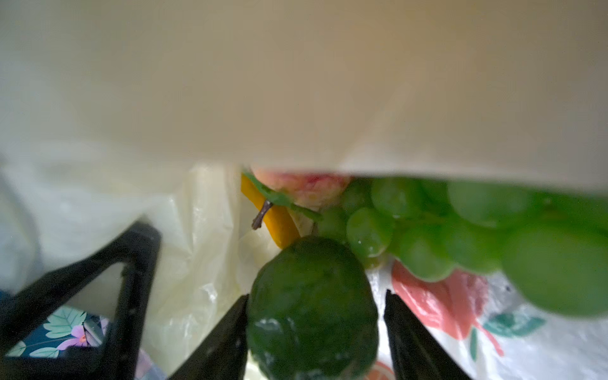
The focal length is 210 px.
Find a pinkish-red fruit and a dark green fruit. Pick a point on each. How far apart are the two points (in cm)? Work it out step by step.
Pinkish-red fruit: pixel (303, 187), depth: about 7.5 cm
Dark green fruit: pixel (312, 296), depth: about 7.3 cm
Gap across the image: about 3.5 cm
Depth gap = 7.5 - 7.3 = 0.2 cm
Straight-line distance = sqrt(gap across the image^2 + depth gap^2) = sqrt(3.5^2 + 0.2^2) = 3.5 cm
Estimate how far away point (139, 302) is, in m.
0.094
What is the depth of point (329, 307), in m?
0.073
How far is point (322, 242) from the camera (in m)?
0.086
